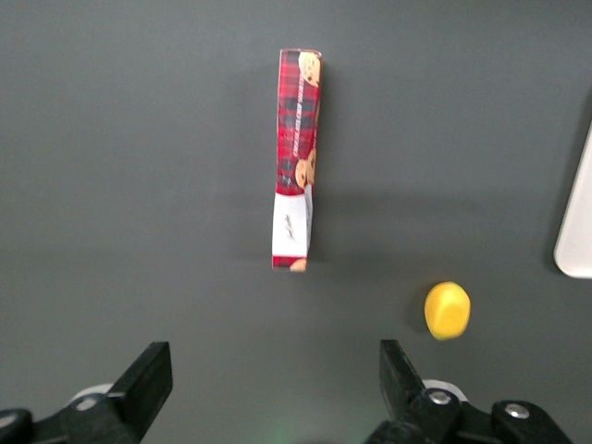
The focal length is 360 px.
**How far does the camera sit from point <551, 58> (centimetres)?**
~41.6 cm.

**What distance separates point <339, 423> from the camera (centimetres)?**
~59.0 cm.

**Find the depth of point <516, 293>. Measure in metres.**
~0.508 m.

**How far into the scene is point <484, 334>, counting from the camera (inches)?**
~20.8 in.

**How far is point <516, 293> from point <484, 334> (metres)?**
~0.076 m.

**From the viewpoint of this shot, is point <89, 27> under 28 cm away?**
No.

